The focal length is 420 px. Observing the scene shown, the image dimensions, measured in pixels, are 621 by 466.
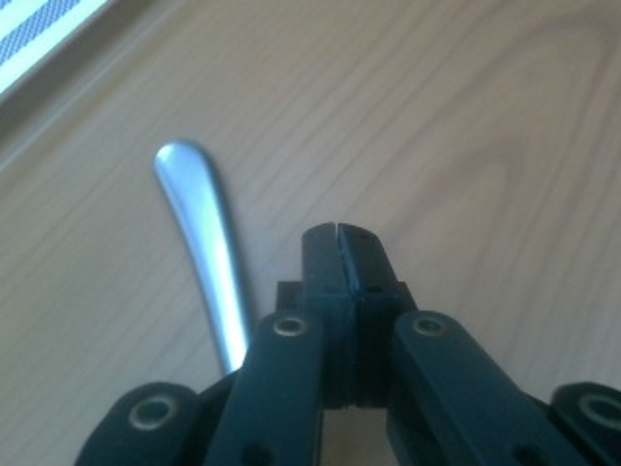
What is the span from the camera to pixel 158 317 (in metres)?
0.119

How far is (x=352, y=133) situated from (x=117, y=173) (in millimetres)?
78

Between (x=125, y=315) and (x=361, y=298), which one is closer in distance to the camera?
(x=361, y=298)

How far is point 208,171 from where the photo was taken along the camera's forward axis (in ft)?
0.438

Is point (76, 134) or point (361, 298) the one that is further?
point (76, 134)

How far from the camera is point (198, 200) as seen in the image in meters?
0.129

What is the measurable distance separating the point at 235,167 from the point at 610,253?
0.118 metres

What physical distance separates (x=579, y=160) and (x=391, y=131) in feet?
0.203

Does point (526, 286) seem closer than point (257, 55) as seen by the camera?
Yes

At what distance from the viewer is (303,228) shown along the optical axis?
130 mm

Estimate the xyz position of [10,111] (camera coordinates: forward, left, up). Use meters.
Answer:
(0.133, 0.098, 0.040)

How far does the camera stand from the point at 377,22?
6.30 inches

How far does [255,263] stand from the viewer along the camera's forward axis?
12.5 centimetres

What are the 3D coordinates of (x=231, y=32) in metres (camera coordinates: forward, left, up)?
(0.156, 0.029, 0.075)

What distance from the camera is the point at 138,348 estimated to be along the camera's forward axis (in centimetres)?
11.6

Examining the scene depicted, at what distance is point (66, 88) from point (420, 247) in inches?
5.11

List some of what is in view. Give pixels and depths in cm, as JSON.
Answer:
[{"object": "metal utensil handle", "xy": [198, 222], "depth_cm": 12.7}]

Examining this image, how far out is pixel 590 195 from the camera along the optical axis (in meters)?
0.137
